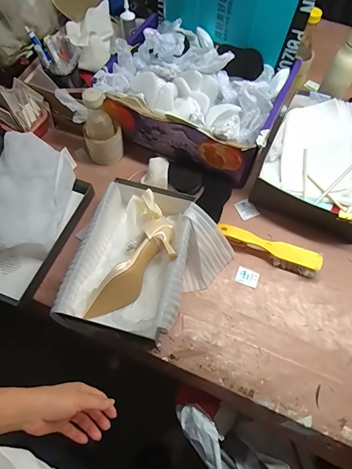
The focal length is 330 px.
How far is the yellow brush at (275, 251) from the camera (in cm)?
69.5
